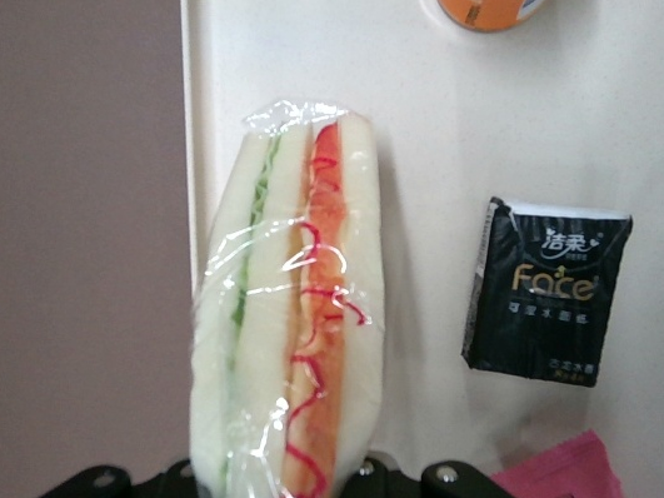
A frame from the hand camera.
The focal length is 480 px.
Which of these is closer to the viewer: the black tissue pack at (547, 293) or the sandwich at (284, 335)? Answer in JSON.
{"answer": "sandwich"}
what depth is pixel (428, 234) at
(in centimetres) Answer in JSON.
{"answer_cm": 22.3}
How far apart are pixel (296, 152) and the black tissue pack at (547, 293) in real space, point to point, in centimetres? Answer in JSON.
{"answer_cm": 11.3}
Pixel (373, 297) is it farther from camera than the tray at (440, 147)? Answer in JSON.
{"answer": false}
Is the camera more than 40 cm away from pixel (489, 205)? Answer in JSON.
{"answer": false}
